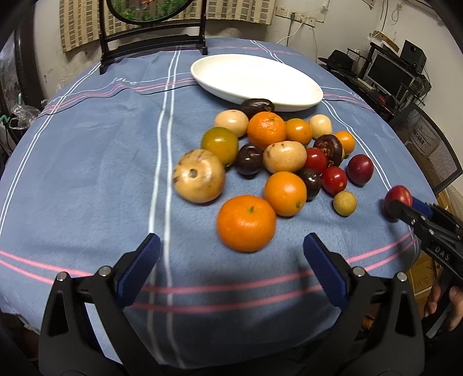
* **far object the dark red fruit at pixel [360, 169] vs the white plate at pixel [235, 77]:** the white plate
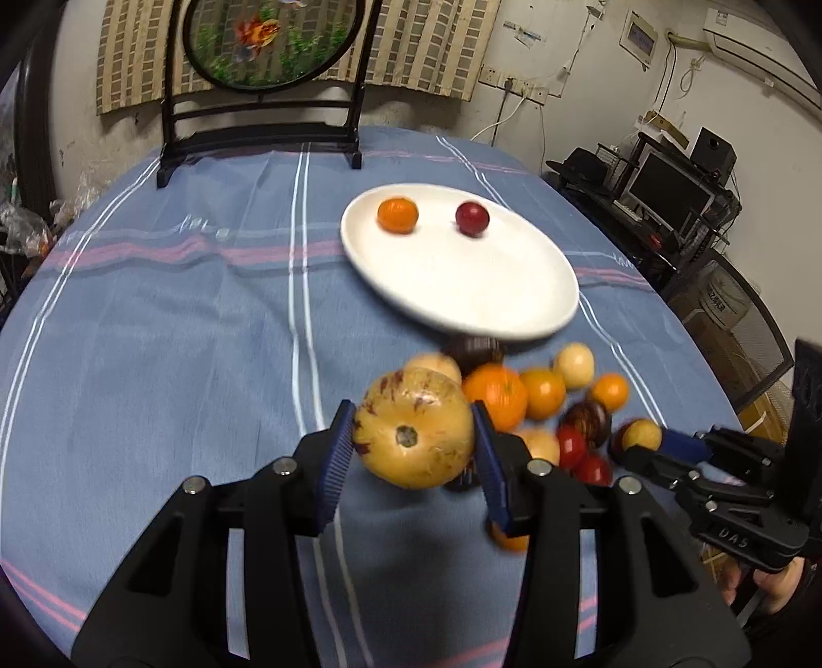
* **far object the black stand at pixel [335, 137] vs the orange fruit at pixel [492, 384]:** the black stand
